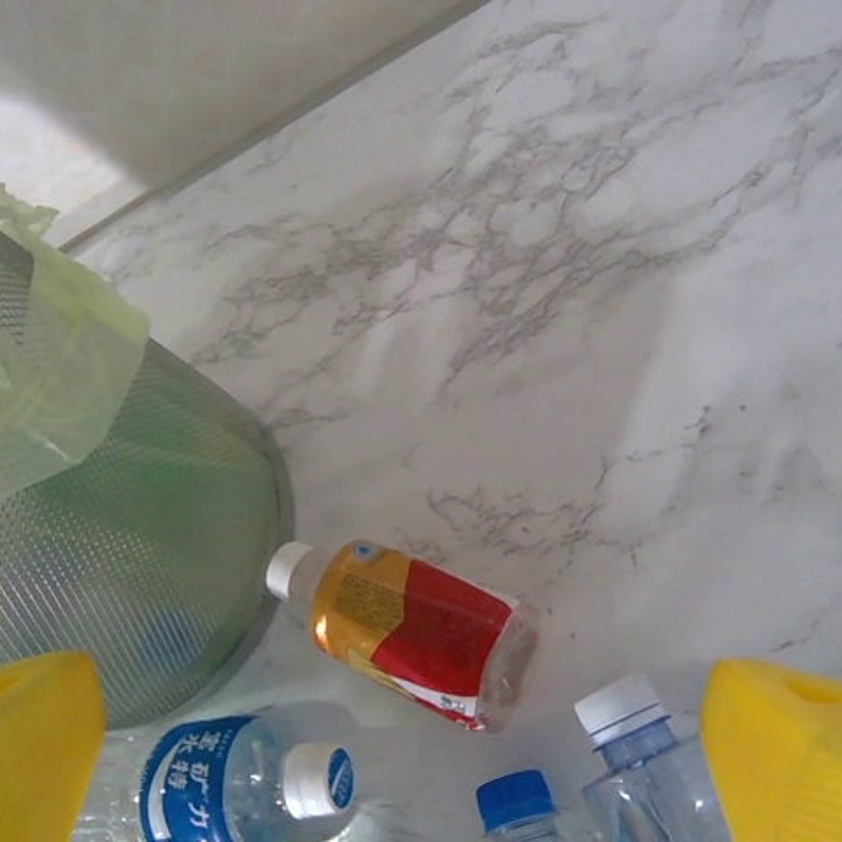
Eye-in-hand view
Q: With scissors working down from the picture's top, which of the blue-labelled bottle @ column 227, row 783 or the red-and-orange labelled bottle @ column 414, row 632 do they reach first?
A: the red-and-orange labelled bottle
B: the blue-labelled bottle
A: A
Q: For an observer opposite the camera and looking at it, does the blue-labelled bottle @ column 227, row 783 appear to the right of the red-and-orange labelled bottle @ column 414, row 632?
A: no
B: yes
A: B
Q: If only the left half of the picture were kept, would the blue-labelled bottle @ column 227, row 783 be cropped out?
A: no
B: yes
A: A
